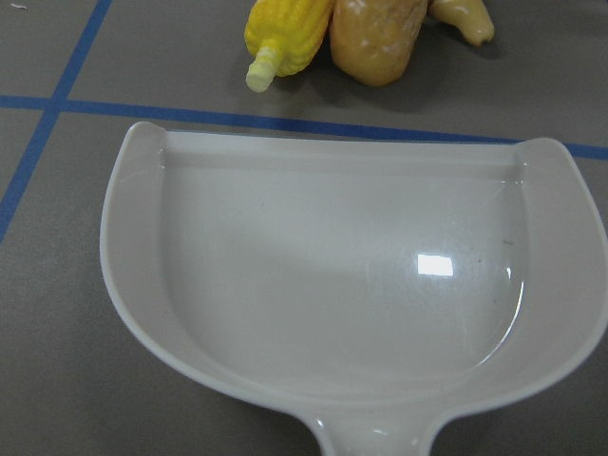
Operator: Need to know the nearer one: the spot at pixel (212, 204) or the spot at pixel (578, 234).
Robot: the spot at pixel (578, 234)
Operator: Let me know the depth of the spot at pixel (14, 244). In millimetres, please.
Robot: I'd estimate 237 mm.
Operator: How far does the spot at pixel (275, 72) lie from the point of view of this shot in millimetres?
Robot: That's 275 mm.
Operator: Of the two, the spot at pixel (598, 350) and the spot at pixel (357, 150), which is closest to the camera?
Robot: Going with the spot at pixel (598, 350).
Operator: Give the depth of the spot at pixel (227, 234) relative to the camera. In millimetres, please.
Robot: Approximately 242 mm.
Operator: I'm wondering how far the spot at pixel (227, 234) is from the spot at pixel (598, 350). In millimetres, please.
Robot: Estimated: 197 mm.
Operator: Let me check the distance from the spot at pixel (14, 244) to the spot at pixel (212, 204). In millimetres, please.
Robot: About 107 mm.
